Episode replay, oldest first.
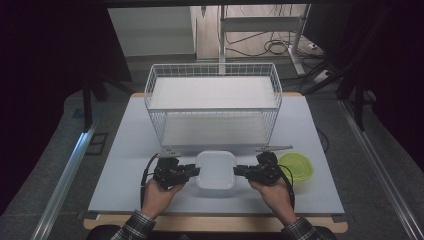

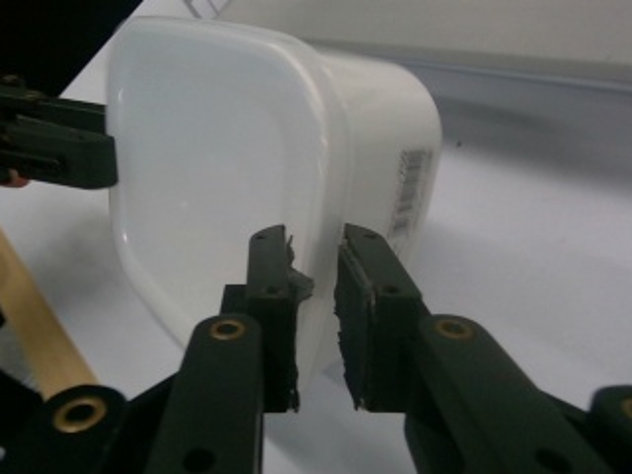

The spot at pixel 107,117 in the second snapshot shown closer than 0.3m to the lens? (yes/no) Yes
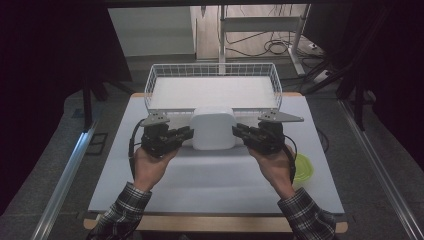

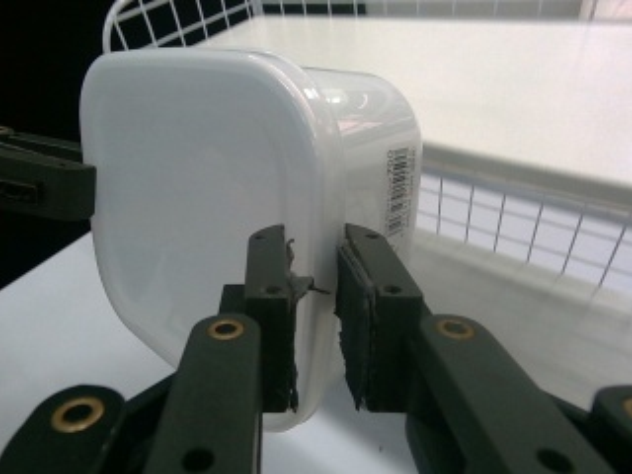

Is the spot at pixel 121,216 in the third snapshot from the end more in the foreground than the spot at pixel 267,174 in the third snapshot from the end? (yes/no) No
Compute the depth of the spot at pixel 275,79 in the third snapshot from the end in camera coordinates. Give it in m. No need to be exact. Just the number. 0.11
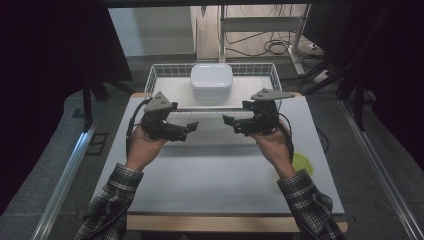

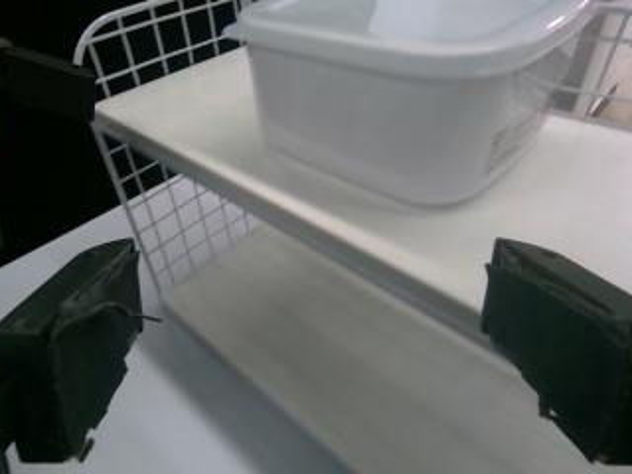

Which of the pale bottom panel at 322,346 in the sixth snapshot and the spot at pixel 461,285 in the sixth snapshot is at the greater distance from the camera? pale bottom panel at 322,346 in the sixth snapshot
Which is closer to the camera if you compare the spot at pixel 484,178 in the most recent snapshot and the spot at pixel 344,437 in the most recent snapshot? spot at pixel 484,178 in the most recent snapshot
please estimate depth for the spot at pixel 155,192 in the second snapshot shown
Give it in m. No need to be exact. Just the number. 0.17
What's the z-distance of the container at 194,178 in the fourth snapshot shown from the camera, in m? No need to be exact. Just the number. 0.15
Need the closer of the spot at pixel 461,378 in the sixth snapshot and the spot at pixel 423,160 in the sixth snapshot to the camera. spot at pixel 423,160 in the sixth snapshot
